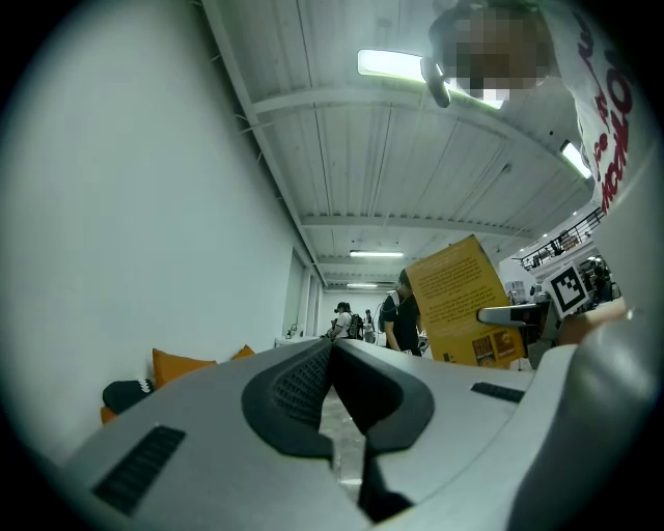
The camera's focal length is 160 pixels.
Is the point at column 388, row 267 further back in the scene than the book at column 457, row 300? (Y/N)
Y

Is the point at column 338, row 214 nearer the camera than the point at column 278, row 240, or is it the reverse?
point at column 278, row 240

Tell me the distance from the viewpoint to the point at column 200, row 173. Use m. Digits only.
0.84

